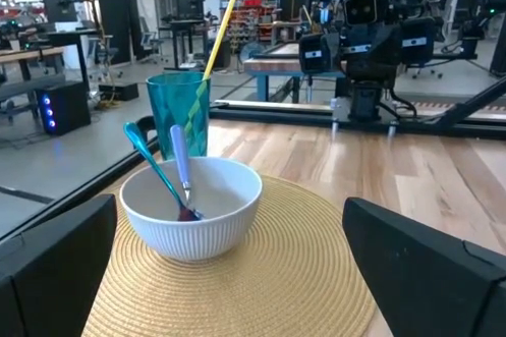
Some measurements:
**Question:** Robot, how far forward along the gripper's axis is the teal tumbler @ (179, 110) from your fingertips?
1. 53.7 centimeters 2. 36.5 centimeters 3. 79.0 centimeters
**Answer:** 2

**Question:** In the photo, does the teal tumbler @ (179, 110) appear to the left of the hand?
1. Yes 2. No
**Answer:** 1

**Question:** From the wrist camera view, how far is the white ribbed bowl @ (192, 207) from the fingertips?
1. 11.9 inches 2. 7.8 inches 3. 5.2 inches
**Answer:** 1

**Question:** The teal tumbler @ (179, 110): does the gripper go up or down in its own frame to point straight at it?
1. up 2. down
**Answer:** 2

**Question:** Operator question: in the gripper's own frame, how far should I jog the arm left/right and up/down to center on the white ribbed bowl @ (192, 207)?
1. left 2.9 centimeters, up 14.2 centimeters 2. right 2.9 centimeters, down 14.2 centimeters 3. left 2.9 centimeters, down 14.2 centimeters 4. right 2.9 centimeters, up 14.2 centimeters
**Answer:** 3

